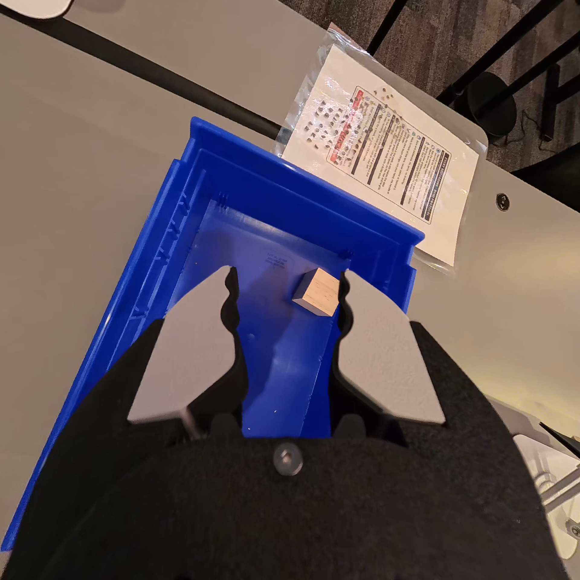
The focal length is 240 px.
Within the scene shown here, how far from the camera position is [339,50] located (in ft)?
1.08

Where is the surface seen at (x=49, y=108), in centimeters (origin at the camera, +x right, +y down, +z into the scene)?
(-22.8, -17.2, 23.1)

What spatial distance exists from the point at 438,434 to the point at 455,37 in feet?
7.27

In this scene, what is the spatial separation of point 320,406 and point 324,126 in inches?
13.51

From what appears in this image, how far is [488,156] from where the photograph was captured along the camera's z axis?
142.4 centimetres

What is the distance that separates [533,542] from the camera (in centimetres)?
4.2

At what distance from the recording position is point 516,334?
0.44 m

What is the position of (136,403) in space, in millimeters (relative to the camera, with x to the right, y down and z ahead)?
(-39, 29, 62)

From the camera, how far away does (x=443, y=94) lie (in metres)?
0.57

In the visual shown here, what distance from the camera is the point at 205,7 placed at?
280 millimetres

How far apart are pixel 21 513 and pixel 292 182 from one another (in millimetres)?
268

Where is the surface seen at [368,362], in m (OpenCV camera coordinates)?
(0.024, 0.022, 0.074)

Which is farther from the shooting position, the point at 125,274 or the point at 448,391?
the point at 125,274

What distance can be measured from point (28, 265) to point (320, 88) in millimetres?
378

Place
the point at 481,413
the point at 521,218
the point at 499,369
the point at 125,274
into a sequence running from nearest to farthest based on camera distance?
the point at 481,413, the point at 125,274, the point at 499,369, the point at 521,218

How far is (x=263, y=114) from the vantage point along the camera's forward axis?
0.961ft

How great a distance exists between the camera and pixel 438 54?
53.59 inches

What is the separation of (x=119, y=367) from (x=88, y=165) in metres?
0.27

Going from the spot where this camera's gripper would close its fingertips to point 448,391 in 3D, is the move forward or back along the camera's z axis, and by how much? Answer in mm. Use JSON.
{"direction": "back", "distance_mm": 76}

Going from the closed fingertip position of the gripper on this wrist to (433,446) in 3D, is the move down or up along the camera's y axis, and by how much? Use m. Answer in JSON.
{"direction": "down", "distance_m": 0.045}

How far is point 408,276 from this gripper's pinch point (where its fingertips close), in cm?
13.2

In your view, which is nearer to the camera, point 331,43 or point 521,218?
point 331,43

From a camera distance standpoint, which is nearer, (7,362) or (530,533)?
(530,533)

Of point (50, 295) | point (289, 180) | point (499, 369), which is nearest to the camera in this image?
point (289, 180)

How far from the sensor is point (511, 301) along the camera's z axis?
1.445 ft

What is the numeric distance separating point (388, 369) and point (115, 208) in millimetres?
285

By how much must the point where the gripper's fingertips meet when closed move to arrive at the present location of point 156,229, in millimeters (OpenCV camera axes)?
(-91, -32, 25)
